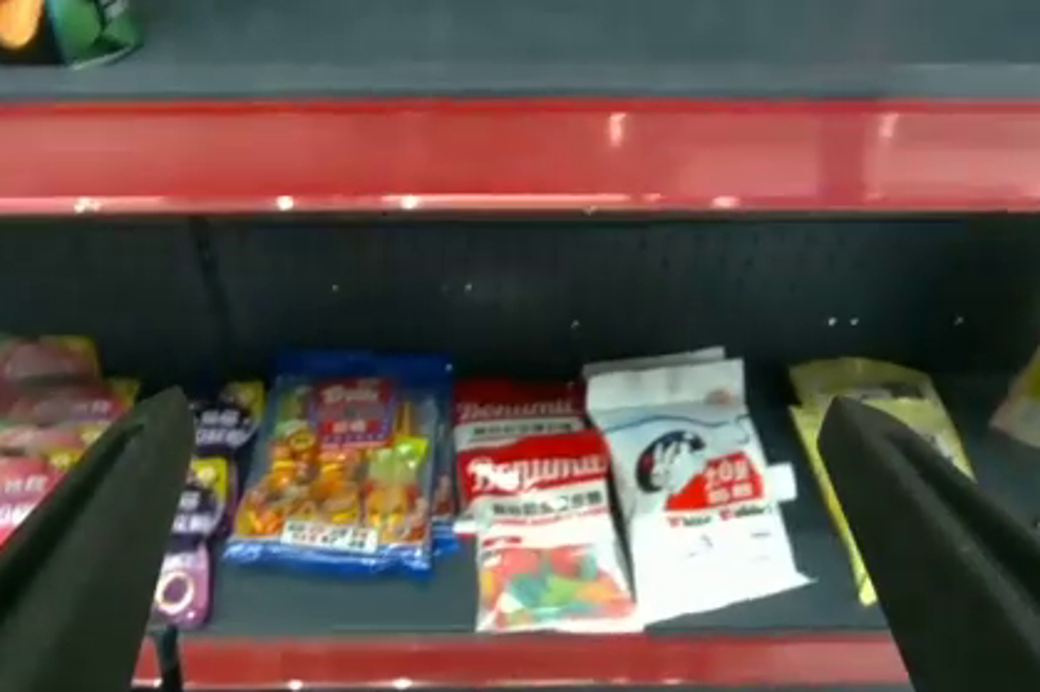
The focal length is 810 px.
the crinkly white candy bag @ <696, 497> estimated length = 0.206 m
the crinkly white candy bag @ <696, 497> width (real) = 0.122 m
